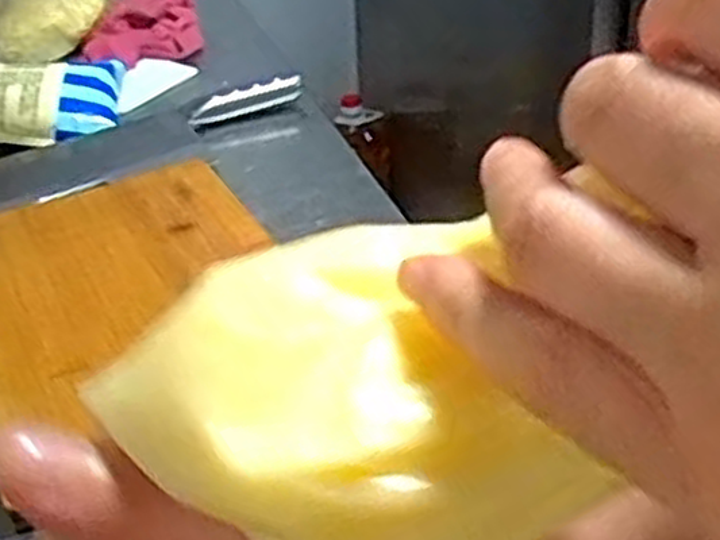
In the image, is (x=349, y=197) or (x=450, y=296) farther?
(x=349, y=197)

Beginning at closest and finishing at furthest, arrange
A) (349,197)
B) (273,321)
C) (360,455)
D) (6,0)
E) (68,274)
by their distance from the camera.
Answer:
(360,455) < (273,321) < (68,274) < (349,197) < (6,0)

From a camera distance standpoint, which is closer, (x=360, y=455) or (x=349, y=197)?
(x=360, y=455)

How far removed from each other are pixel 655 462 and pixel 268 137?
753mm

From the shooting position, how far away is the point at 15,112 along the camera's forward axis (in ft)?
2.699

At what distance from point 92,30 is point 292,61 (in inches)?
46.45

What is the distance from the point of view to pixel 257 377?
0.582 ft

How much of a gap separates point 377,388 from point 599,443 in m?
0.043

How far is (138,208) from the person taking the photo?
680 mm

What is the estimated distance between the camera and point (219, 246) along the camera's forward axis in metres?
0.657

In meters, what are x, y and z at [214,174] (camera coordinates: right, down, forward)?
(-0.109, -0.071, 0.732)

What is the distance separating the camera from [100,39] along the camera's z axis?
3.358 feet

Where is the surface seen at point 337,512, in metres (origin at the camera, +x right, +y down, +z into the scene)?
(-0.004, 0.040, 0.164)

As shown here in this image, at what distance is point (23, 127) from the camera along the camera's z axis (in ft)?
2.699

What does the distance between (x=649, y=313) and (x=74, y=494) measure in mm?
114

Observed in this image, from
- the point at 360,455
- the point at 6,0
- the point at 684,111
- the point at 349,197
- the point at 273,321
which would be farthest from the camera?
the point at 6,0

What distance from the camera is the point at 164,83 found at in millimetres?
957

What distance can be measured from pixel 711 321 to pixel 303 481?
0.229 feet

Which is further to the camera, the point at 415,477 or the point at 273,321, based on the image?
the point at 273,321

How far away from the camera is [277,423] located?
0.171m

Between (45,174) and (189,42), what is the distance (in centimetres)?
32.4

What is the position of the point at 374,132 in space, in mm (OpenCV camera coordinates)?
(36, -332, 2381)

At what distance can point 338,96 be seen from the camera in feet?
7.751
